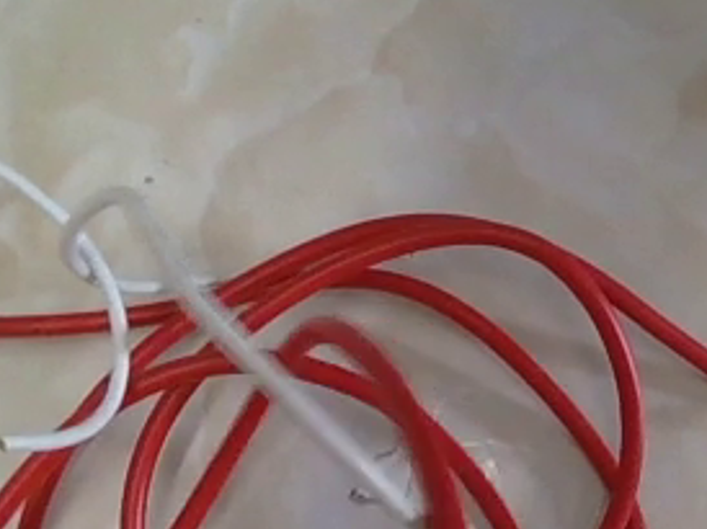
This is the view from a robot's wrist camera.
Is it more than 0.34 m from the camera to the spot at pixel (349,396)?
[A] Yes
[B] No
[B] No
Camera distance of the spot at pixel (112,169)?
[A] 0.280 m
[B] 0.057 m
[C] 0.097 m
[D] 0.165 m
[D] 0.165 m
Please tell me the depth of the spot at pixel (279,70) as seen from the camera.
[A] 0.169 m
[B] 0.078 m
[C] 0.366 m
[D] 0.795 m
[A] 0.169 m
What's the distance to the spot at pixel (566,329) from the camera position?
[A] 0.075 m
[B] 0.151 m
[B] 0.151 m
